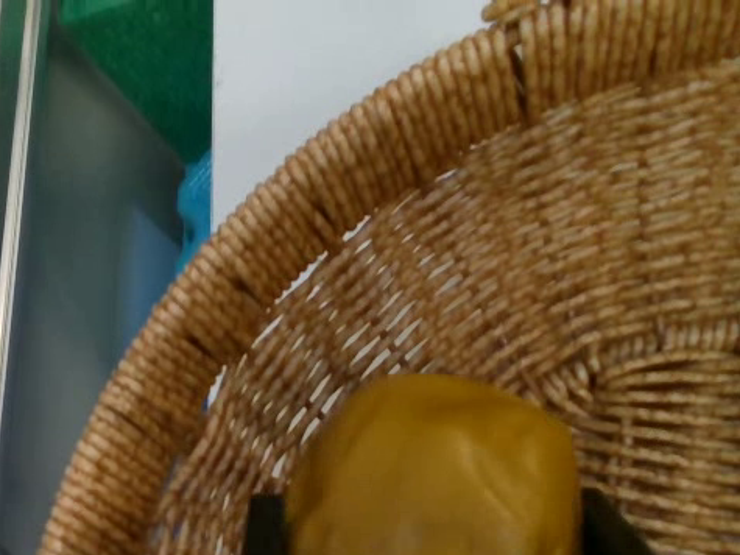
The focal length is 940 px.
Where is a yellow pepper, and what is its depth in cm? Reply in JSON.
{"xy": [432, 498], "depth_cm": 15.3}
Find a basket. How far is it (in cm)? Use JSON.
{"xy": [519, 219], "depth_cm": 20.6}
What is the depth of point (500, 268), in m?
0.21
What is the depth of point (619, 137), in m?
0.19
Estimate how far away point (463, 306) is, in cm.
21.7
